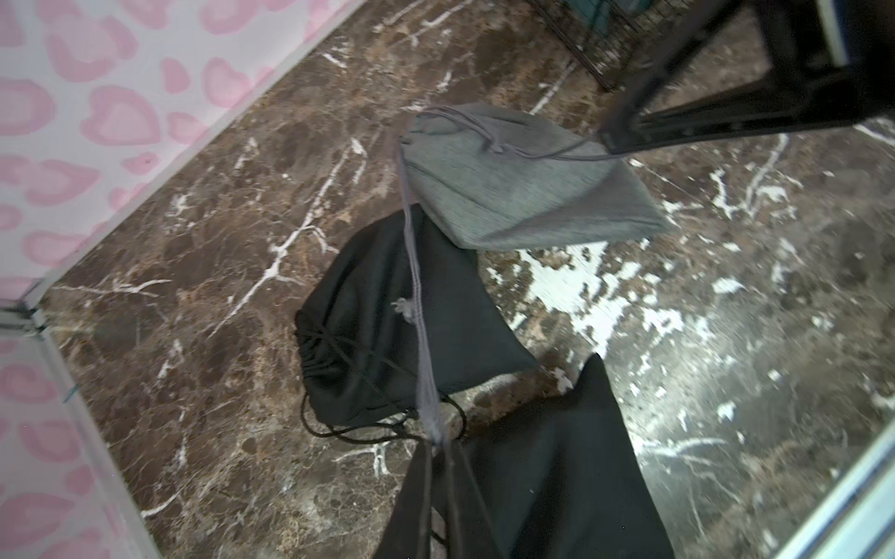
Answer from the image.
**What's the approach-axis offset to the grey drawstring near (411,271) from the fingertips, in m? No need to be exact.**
About 0.18 m.

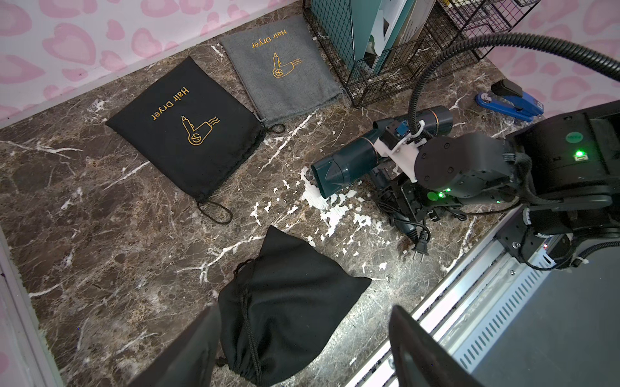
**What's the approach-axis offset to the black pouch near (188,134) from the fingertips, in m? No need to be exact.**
About 0.37 m.

